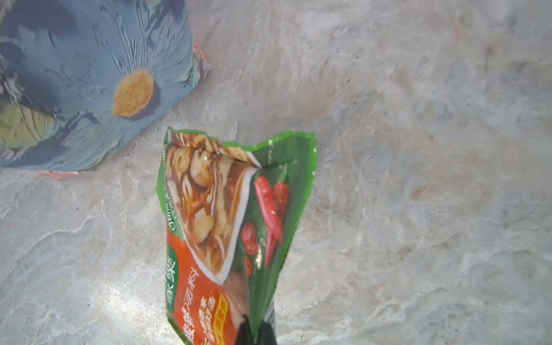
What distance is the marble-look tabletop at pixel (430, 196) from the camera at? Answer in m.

0.304 m or so.

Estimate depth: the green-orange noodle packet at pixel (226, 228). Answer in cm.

Approximately 10.6 cm.

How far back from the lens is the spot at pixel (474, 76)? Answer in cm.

32.9 cm.

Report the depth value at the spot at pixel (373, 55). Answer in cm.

It's about 32.2 cm away.

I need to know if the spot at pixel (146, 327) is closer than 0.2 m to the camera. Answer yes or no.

no

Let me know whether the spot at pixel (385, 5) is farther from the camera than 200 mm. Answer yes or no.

yes

